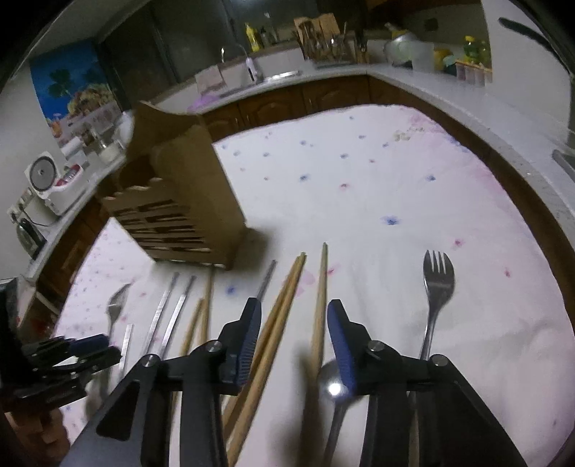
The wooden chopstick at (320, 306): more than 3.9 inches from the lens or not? yes
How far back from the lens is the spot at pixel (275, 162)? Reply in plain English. The camera is separated from the spot at pixel (275, 162) by 14.1 inches.
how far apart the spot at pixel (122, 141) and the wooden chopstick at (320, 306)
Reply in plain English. A string stretched from the spot at pixel (122, 141) to the wooden chopstick at (320, 306) would measure 73.8 inches.
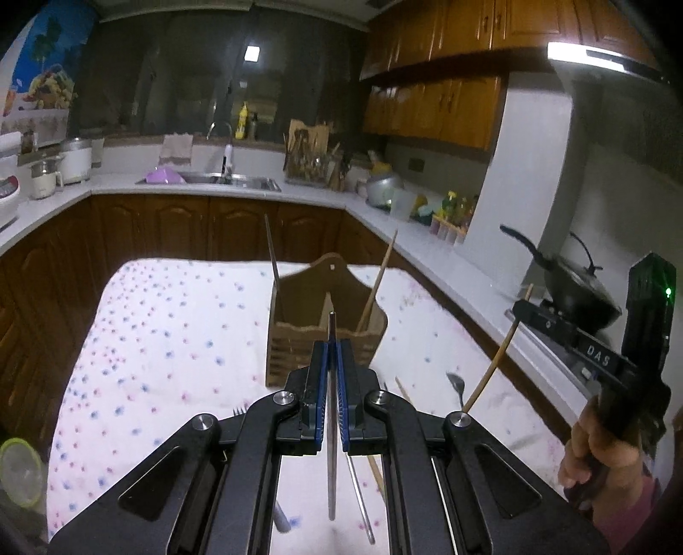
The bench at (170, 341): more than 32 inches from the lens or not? no
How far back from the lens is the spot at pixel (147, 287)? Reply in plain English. The camera is separated from the spot at pixel (147, 287) by 18.3 inches.
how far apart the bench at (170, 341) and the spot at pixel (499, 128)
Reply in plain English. A string stretched from the bench at (170, 341) to the spot at pixel (499, 128) would measure 49.9 inches.
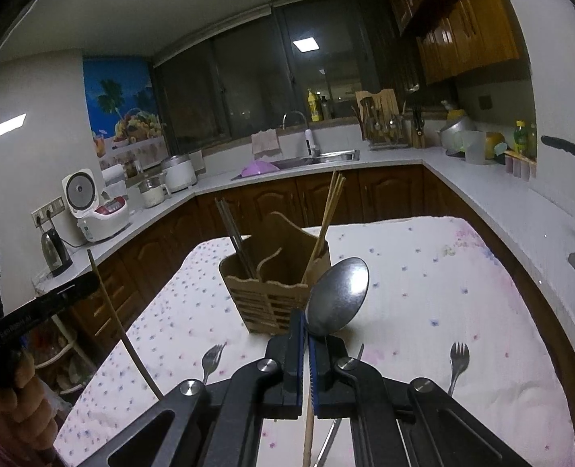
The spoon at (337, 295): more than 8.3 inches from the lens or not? no
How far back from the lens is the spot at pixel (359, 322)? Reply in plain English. The camera is separated from the spot at pixel (359, 322) by 14.3 inches.
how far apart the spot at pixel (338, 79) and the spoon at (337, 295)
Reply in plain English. A string stretched from the spot at pixel (338, 79) to the spoon at (337, 295) would measure 80.2 inches.
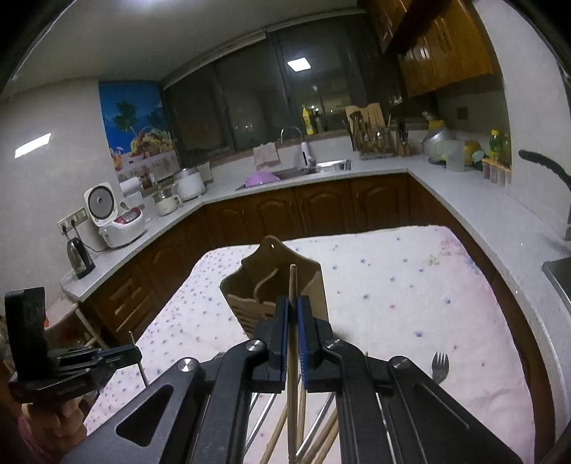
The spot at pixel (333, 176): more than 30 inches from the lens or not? yes
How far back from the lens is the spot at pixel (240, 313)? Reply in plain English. The camera is separated from the spot at pixel (240, 313) by 13.8 inches.
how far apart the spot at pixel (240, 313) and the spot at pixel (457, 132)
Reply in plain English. A string stretched from the spot at pixel (240, 313) to the spot at pixel (457, 132) would measure 70.3 inches.
